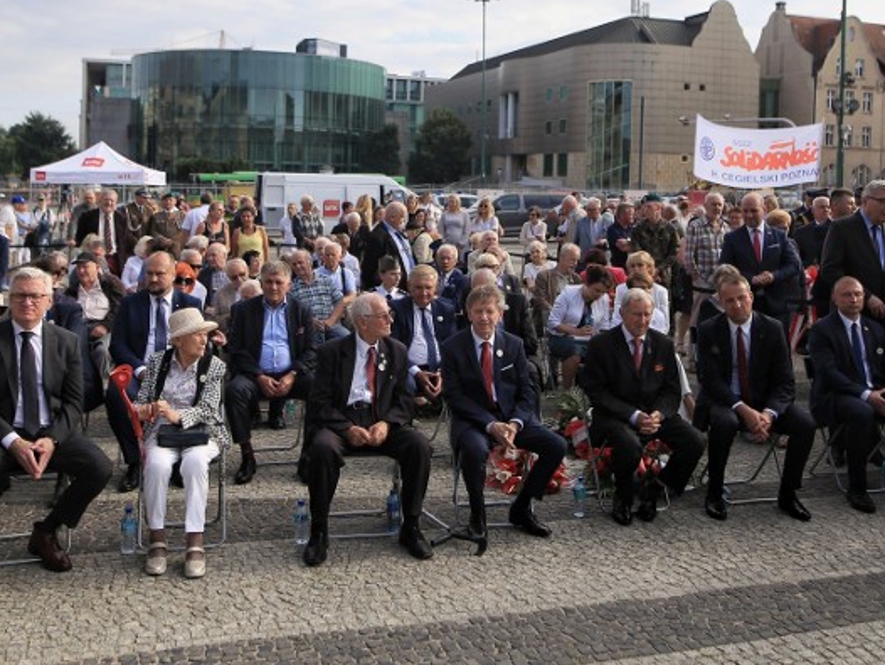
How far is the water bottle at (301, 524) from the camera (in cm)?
553.1
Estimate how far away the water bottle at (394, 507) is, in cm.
586.7
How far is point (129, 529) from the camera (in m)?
5.328
